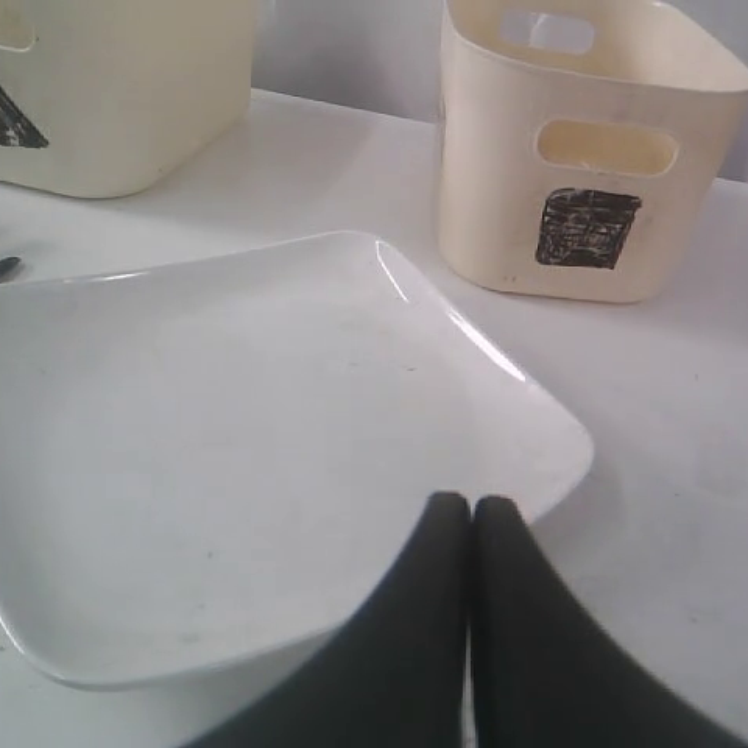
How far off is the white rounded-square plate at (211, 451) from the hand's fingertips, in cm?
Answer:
26.1 cm
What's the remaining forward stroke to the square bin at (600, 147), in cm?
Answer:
36.8 cm
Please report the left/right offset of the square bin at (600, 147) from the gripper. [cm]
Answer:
8.1 cm to the right
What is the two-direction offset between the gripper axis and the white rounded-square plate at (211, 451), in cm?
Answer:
11.7 cm to the left, 9.9 cm down
